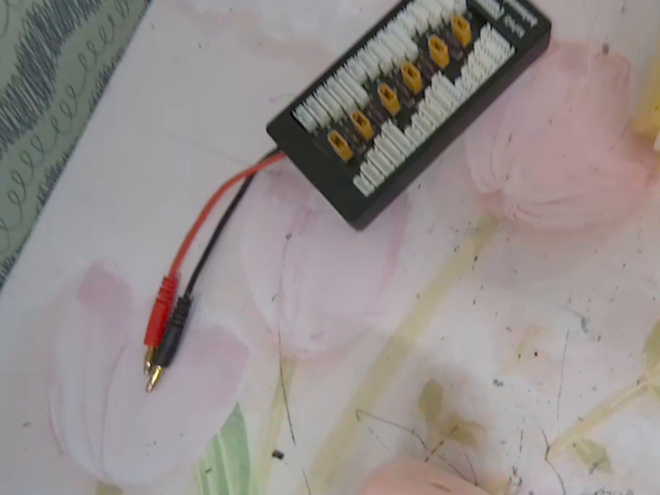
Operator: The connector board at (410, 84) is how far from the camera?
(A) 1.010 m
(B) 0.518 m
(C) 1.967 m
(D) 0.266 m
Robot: D
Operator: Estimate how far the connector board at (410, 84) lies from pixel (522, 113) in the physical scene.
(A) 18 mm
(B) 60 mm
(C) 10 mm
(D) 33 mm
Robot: B
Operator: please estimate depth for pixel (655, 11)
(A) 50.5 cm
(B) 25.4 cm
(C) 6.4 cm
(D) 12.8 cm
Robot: B
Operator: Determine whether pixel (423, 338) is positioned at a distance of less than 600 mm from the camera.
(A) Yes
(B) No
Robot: A
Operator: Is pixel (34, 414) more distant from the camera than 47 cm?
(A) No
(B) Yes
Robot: A
